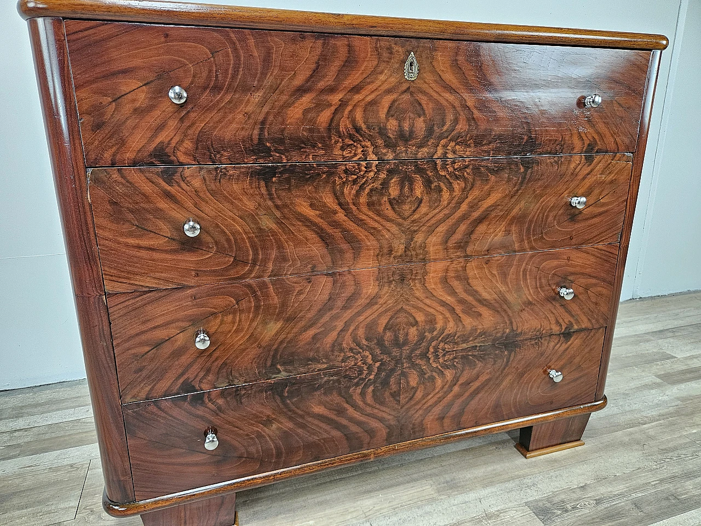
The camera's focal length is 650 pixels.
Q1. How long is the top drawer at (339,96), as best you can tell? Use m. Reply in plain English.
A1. It comes to about 0.91 m.

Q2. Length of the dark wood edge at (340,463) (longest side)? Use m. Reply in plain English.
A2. around 0.96 m

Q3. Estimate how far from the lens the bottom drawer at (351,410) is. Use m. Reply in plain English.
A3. 1.22 m.

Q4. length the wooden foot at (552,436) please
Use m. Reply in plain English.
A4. It's 0.16 m long.

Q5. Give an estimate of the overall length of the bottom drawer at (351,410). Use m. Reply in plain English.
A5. I'd say 0.90 m.

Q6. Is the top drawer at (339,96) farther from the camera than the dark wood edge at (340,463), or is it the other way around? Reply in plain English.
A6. The more distant is the dark wood edge.

